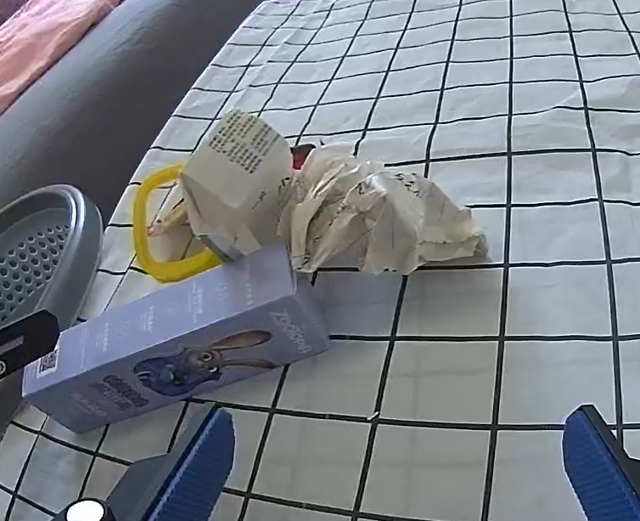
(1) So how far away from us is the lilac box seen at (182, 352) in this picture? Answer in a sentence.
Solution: The lilac box seen at (182, 352) sits about 21.5 centimeters away.
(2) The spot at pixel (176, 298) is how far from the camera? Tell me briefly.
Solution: 22.1 centimeters, roughly.
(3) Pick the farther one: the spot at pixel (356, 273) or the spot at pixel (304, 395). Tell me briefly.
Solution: Farther: the spot at pixel (356, 273)
